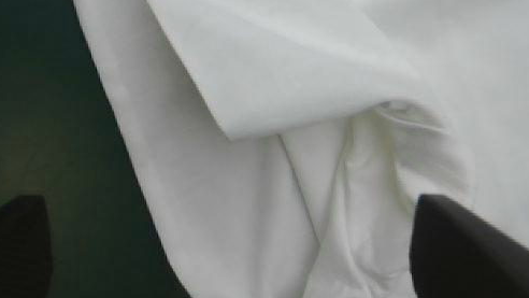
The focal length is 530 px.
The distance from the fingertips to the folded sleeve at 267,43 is 11.4 centimeters.
